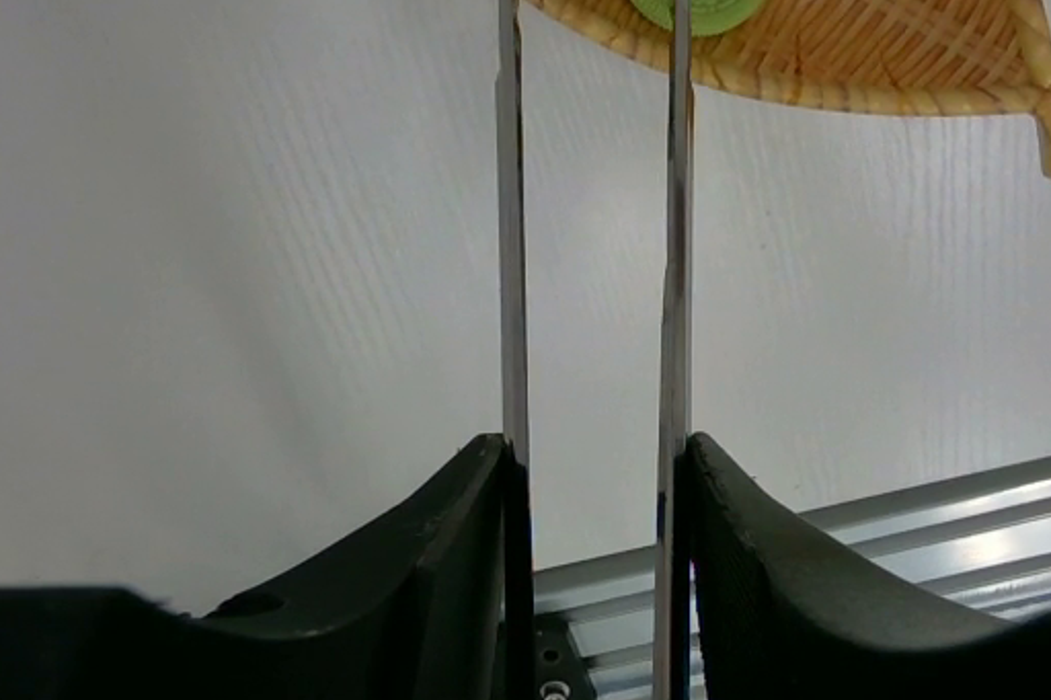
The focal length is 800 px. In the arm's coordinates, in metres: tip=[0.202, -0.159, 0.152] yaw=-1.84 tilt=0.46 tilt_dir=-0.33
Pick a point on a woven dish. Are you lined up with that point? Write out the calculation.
Woven dish: at (902, 9)
Spot straight below the gripper: (584, 242)
Error right in the picture ≈ 0.093 m
Error up in the picture ≈ 0.074 m
Picture right, in the arm's axes = (cos(yaw), sin(yaw)) = (cos(-1.84), sin(-1.84)) = (-0.266, -0.964)
Picture up, in the arm's axes = (-sin(yaw), cos(yaw)) = (0.964, -0.266)
Move = error right · picture right + error up · picture up = 0.093 · (-0.266, -0.964) + 0.074 · (0.964, -0.266) = (0.047, -0.109) m
Target = tip + move = (0.202, -0.159) + (0.047, -0.109) = (0.249, -0.268) m
Length of the move = √(0.047² + (-0.109)²) = 0.119 m
Lined up (within 0.02 m)? 0.119 ≥ 0.02, so no
